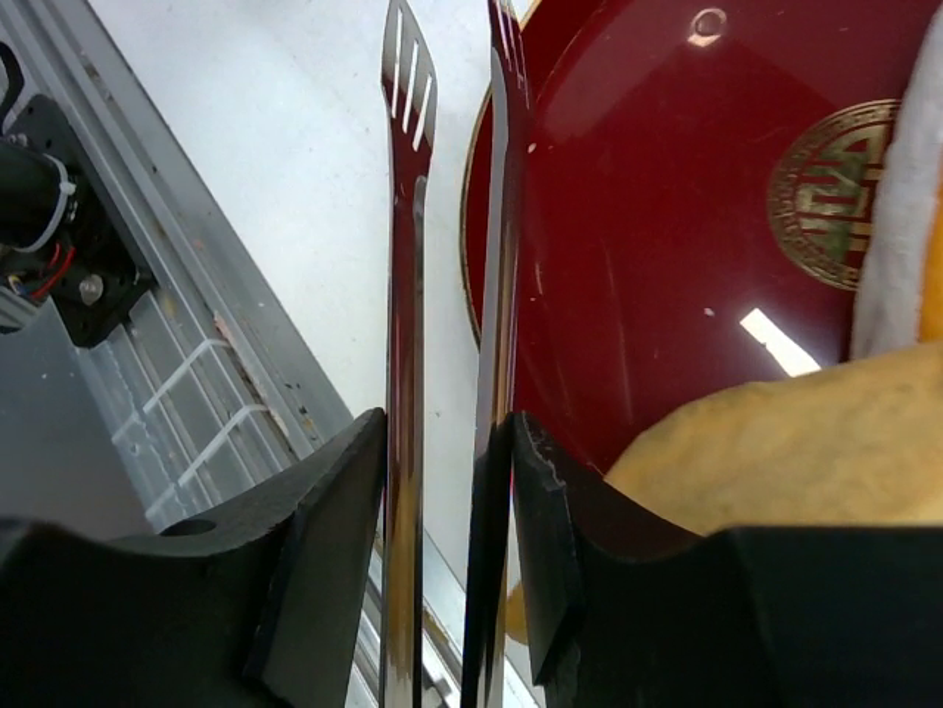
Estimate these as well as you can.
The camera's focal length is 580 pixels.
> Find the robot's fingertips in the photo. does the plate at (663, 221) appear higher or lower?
higher
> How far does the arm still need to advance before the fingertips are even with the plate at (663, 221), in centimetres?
11
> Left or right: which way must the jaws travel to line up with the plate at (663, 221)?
right
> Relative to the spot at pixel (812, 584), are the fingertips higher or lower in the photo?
higher
